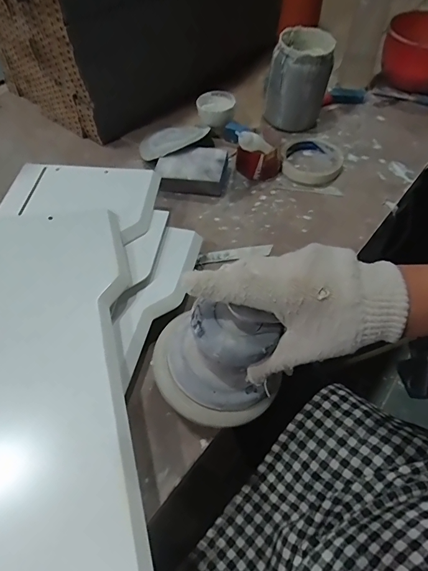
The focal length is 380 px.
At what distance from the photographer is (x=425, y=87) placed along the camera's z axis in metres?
0.79

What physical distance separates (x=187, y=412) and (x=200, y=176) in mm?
335

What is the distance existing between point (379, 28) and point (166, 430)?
740mm

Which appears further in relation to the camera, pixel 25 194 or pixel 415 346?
pixel 25 194

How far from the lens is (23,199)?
440mm

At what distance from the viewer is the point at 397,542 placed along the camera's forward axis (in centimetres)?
30.5

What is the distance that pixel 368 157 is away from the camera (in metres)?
0.62

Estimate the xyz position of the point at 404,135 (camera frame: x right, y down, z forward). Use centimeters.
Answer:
(32.5, -25.6, 65.1)

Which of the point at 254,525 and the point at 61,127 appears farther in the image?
the point at 61,127

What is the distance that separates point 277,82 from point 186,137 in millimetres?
170

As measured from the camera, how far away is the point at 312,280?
0.27 metres

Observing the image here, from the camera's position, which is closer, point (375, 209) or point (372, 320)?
point (372, 320)

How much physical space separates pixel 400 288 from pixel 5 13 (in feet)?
2.23

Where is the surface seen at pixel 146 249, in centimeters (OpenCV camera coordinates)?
(-7.7, -4.1, 43.2)

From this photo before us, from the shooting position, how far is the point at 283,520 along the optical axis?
42.5cm

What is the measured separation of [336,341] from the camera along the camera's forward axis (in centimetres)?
27.5

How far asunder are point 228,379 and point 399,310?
0.458ft

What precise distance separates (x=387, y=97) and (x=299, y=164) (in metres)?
0.27

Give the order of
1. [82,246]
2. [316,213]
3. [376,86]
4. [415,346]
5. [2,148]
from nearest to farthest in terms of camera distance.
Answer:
[415,346] < [82,246] < [316,213] < [2,148] < [376,86]

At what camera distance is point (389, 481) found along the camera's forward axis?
376 millimetres

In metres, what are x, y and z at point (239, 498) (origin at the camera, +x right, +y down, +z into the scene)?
(0.030, 0.251, 0.447)

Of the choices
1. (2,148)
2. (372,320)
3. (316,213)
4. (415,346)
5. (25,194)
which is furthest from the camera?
(2,148)

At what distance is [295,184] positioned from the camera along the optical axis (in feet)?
1.87
